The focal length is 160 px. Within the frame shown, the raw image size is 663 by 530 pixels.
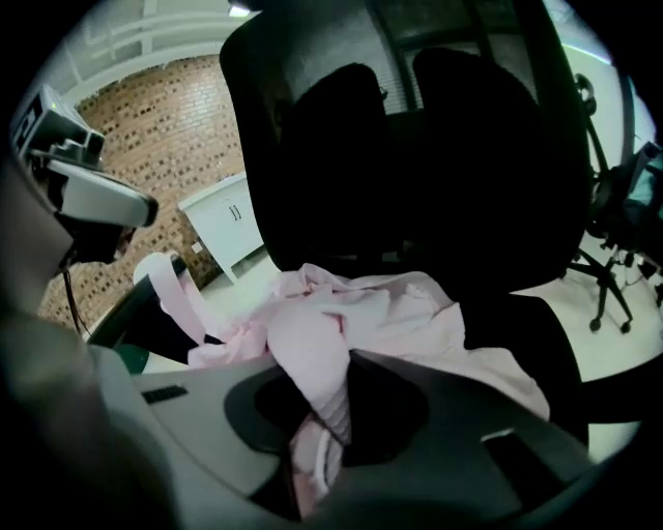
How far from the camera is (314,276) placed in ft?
0.743

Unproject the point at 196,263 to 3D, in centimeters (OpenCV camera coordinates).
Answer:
(-142.0, 0.6, 133.9)

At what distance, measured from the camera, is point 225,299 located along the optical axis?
1168 mm

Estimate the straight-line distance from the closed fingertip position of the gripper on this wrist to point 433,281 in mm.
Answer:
142

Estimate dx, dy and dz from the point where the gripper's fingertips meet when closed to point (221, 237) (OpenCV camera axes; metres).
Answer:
(-0.903, -0.262, 1.016)

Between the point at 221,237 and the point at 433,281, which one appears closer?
the point at 433,281

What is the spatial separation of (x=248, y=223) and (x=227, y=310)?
74.8cm

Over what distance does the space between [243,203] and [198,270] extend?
91.8 centimetres

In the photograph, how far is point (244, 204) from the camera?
118.6cm

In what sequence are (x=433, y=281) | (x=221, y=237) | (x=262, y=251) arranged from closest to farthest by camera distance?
(x=433, y=281), (x=221, y=237), (x=262, y=251)

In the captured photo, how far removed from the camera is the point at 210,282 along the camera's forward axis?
4.855ft

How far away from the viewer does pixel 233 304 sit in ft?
3.582

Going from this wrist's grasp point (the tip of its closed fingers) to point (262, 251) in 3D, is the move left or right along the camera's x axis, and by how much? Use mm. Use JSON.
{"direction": "left", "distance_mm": 758}

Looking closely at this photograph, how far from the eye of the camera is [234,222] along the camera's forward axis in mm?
1169

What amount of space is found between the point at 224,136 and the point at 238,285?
1.585 metres

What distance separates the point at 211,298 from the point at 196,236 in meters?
0.656

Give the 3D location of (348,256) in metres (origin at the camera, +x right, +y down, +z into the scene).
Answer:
(0.026, -0.010, 0.236)

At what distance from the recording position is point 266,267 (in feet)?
4.474

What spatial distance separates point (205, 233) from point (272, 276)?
0.652 metres

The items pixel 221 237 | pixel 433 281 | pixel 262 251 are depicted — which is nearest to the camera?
pixel 433 281

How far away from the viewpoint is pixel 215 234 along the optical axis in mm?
1087

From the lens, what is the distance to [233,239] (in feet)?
3.949

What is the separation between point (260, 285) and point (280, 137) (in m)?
1.192

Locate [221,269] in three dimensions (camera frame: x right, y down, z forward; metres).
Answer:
(-1.247, 0.077, 1.549)

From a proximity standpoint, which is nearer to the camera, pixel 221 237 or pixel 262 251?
pixel 221 237
